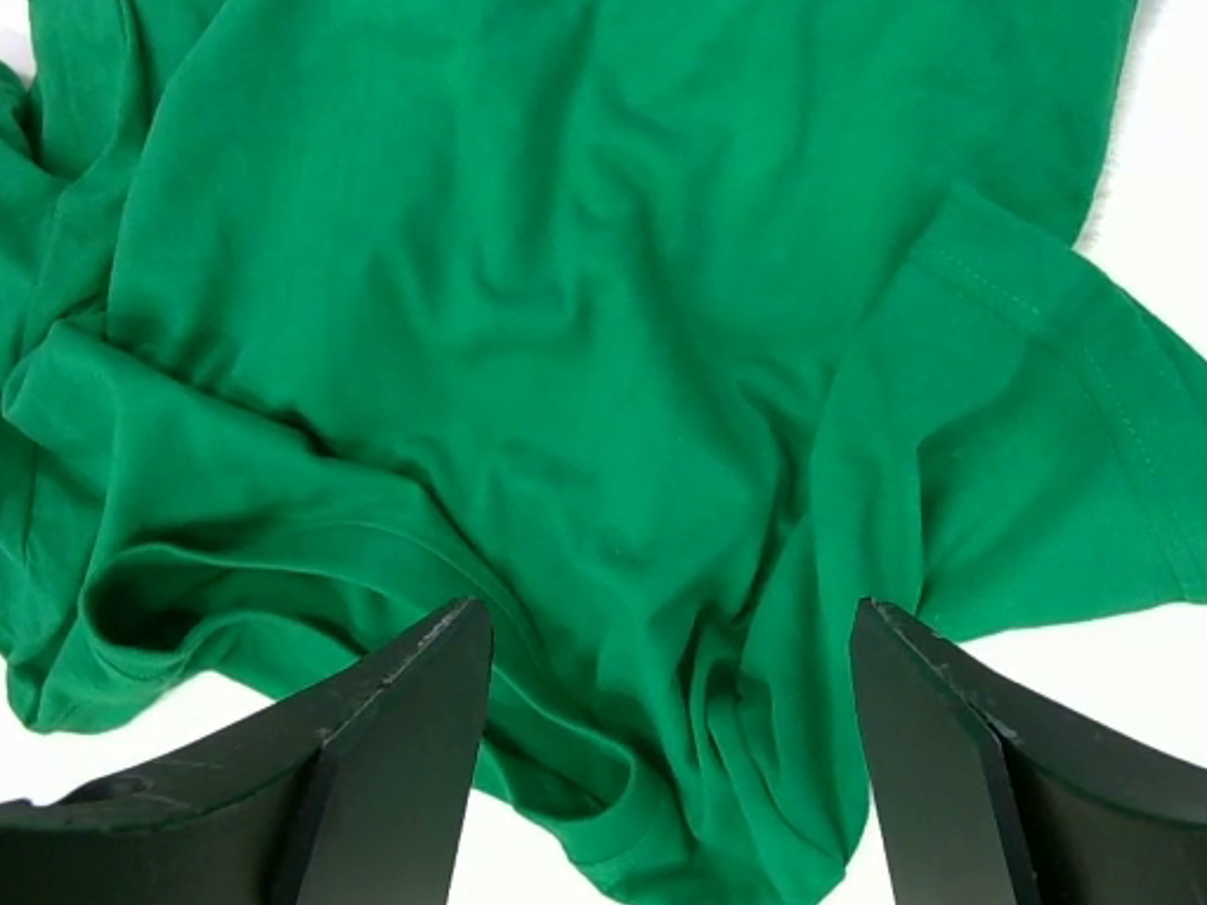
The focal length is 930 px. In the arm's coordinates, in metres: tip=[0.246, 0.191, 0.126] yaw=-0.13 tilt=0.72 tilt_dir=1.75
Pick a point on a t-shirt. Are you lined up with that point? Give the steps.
T-shirt: at (615, 282)
Where the gripper would land if lowered vertically: (778, 499)
Gap right in the image ≈ -0.045 m
Gap up in the image ≈ 0.059 m
Image right, in the arm's axes = (cos(yaw), sin(yaw)) = (cos(-0.13), sin(-0.13)) = (0.992, -0.130)
Image up, in the arm's axes = (-sin(yaw), cos(yaw)) = (0.130, 0.992)
Move = gap right × image right + gap up × image up = -0.045 × (0.992, -0.130) + 0.059 × (0.130, 0.992) = (-0.037, 0.064) m
New position = tip + move = (0.246, 0.191) + (-0.037, 0.064) = (0.209, 0.255) m
Length of the move = √((-0.037)² + 0.064²) = 0.074 m
Lined up (within 0.02 m)? 0.074 ≥ 0.02, so no
